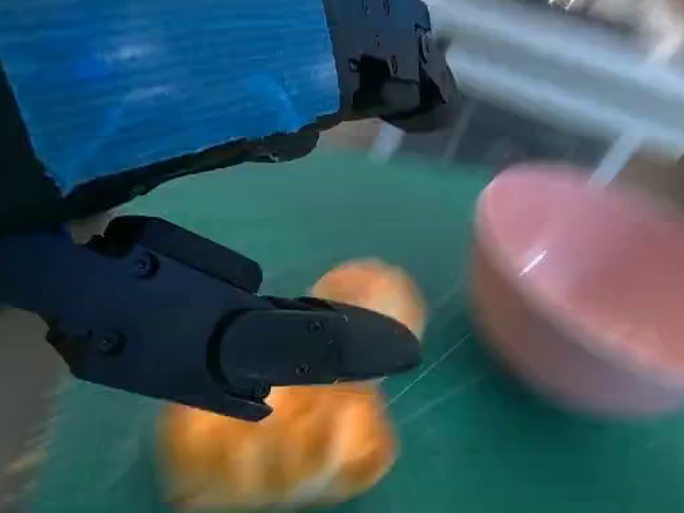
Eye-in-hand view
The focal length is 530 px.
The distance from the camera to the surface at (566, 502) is 30.4 cm.
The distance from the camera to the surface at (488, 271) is 33.7 cm.
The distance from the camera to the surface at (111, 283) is 7.8 cm.
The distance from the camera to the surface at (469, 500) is 29.1 cm.
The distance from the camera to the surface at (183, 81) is 6.2 cm.
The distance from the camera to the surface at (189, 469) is 23.0 cm.
